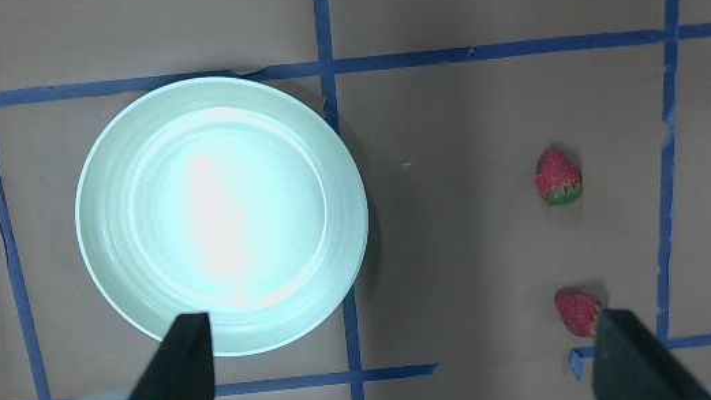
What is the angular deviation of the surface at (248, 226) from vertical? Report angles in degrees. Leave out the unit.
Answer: 89
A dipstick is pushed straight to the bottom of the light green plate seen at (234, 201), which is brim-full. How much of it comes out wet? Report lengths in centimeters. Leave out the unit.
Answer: 1.6
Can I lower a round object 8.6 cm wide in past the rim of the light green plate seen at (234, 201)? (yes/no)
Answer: yes
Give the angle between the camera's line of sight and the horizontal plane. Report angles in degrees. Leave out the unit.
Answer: 74
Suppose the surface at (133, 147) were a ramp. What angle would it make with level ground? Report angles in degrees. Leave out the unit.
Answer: 20
